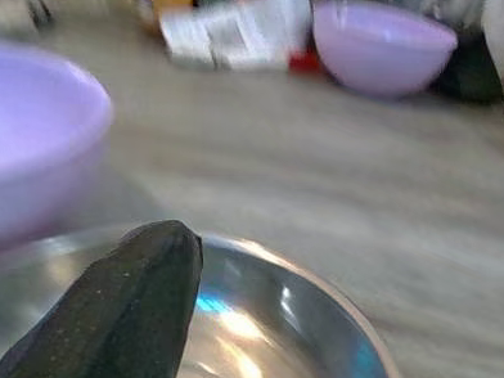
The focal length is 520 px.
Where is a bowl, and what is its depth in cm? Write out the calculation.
Pixel: (355, 50)
Edge pixels: (315, 38), (446, 62)
Span in pixels = sqrt((446 - 315)^2 + (62 - 38)^2) = 133 px
Physical span ≈ 12.3 cm
Depth = focal length * physical span / span in pixels = 520 * 12.3 / 133 = 48.1 cm
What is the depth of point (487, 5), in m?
0.551
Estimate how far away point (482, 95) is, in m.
0.538
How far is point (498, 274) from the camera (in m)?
0.292
